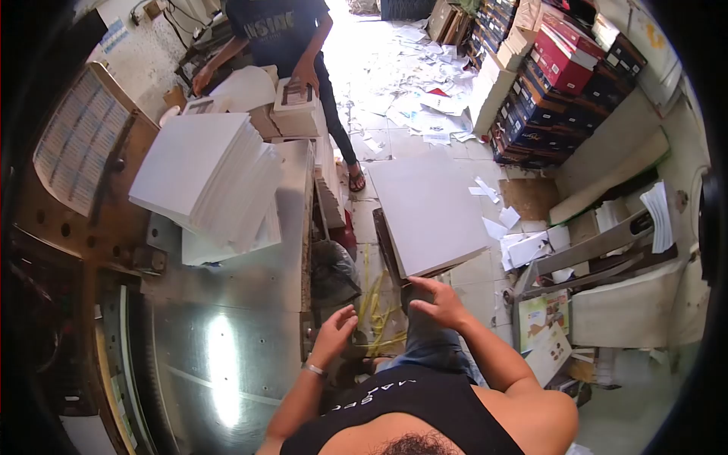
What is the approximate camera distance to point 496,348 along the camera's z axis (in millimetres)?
338

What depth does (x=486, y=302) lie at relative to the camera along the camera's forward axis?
115.3 centimetres

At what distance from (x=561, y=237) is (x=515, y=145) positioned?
0.655 m

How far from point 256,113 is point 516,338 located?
160.1 centimetres

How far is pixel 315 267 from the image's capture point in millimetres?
1070

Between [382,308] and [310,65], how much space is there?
1205 mm

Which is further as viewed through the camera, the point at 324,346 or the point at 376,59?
the point at 376,59

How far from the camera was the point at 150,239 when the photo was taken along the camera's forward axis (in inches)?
18.06

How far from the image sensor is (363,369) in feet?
3.615

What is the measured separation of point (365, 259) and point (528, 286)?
3.143 feet

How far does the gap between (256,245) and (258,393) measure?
1.331 ft

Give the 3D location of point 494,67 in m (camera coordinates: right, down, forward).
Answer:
(0.773, -0.904, 0.924)

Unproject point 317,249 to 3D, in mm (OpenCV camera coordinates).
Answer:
(-186, 100, 1073)

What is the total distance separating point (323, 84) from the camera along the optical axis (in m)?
0.886

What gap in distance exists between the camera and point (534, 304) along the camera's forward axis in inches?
37.64

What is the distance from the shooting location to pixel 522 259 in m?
1.121

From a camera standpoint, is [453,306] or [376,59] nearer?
[453,306]

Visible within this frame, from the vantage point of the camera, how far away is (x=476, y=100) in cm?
137.1

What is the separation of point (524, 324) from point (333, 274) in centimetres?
105.4

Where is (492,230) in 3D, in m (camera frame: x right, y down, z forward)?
(0.840, 0.012, 1.288)
